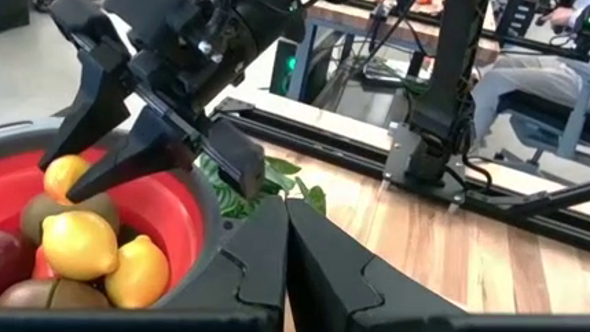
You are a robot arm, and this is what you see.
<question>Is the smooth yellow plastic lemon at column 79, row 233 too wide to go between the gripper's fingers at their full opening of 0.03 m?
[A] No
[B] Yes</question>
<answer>B</answer>
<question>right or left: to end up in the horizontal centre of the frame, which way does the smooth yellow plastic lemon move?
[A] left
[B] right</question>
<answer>B</answer>
